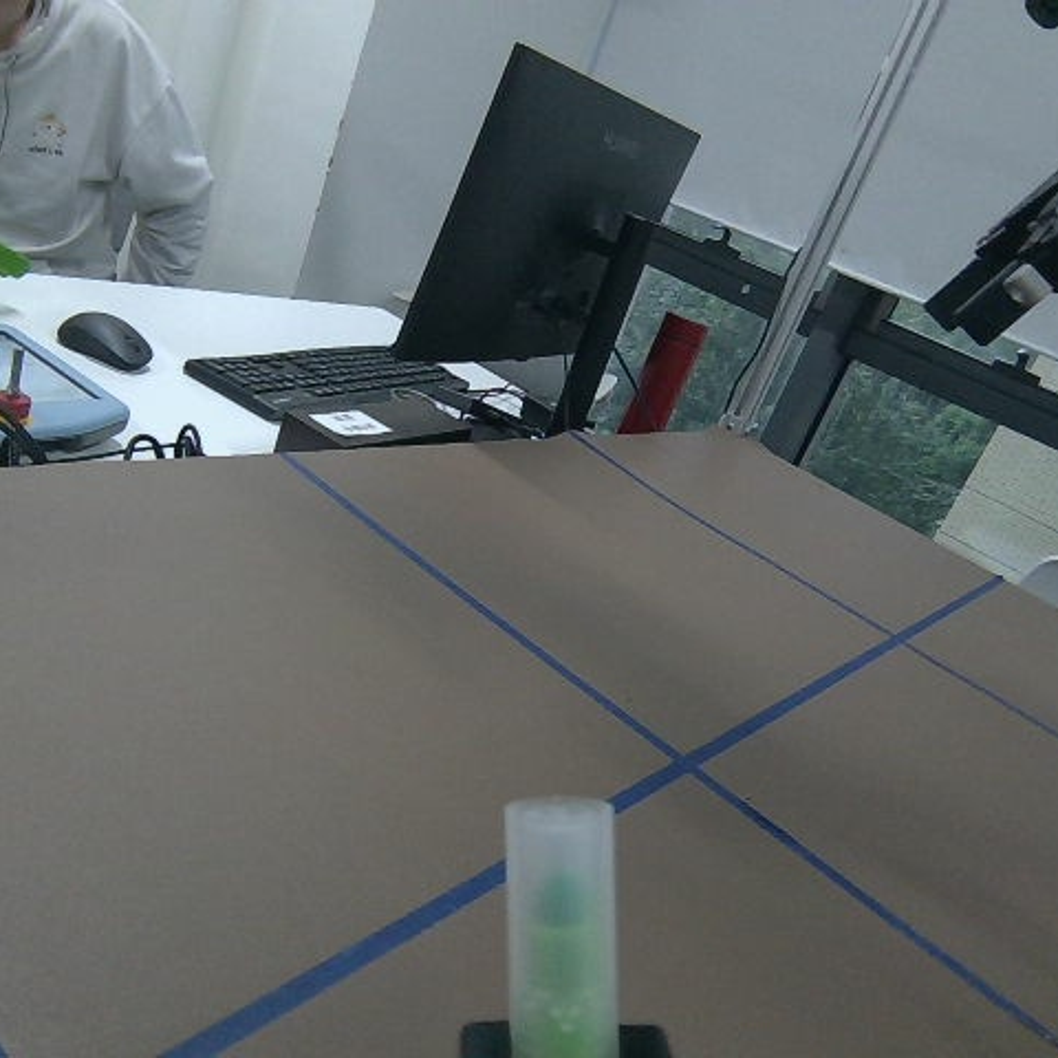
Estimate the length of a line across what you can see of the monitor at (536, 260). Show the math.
True span ≈ 31.0 cm
Edge pixels: (496, 359), (608, 88)
Span in pixels = √((608 - 496)² + (359 - 88)²) = 293 px
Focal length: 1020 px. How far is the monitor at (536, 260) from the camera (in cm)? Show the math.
Distance from the camera = focal length · true span / span in pixels = 1020 · 31.0 / 293 = 107.9 cm
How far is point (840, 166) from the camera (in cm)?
128.4
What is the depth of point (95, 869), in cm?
38.7
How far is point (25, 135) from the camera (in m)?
1.28
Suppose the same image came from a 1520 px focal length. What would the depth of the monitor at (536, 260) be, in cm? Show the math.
Distance from the camera = focal length · true span / span in pixels = 1520 · 31.0 / 293 = 160.8 cm
